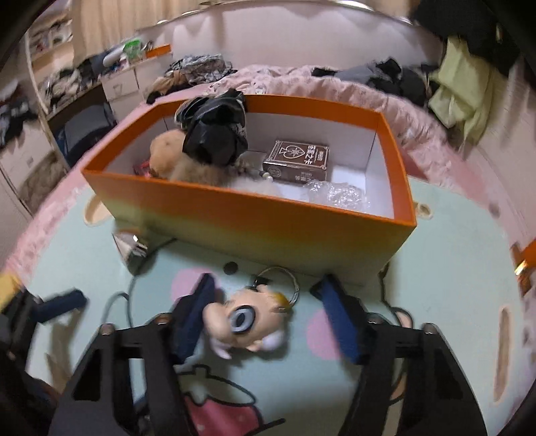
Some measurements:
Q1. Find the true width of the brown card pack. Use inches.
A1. My estimate is 2.1 in.

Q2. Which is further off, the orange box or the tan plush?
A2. Probably the tan plush.

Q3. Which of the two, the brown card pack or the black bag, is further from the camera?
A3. The brown card pack lies farther out.

